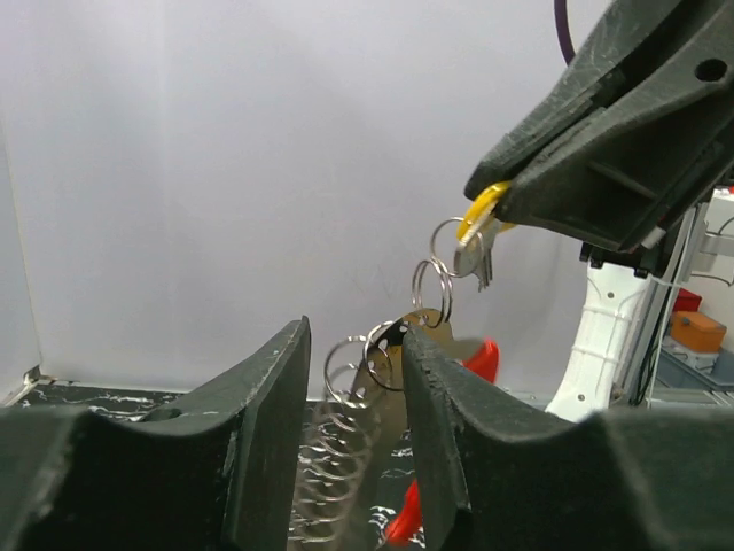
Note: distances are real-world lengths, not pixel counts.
The Euclidean distance from point column 475, row 155 to point column 295, row 263 measures 316 millimeters.
Between point column 229, row 473 and point column 475, row 155, the greater distance from the camera belongs to point column 475, row 155.
The distance of point column 531, row 352 from point column 229, row 473 is about 802 millimeters.
Seen from the camera, point column 68, row 46 lies at a depth of 602 millimeters.
